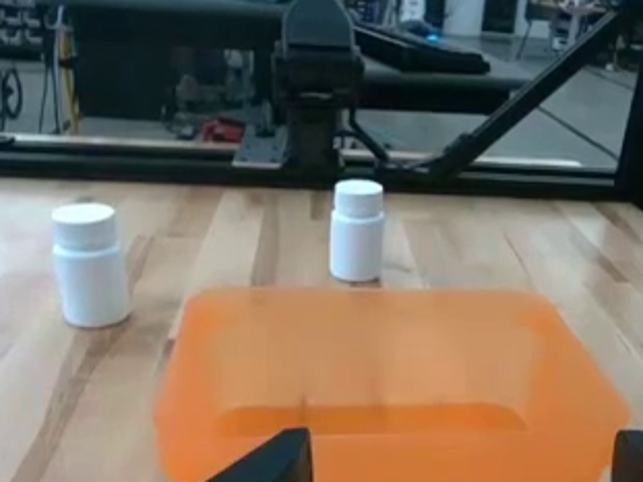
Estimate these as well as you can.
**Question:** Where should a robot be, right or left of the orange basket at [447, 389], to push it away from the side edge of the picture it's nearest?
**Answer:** Right

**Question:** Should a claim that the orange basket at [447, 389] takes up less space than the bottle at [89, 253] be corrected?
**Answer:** Yes

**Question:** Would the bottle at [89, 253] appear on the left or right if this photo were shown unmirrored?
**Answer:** Left

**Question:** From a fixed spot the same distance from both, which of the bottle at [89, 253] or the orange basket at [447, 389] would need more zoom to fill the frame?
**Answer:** The bottle

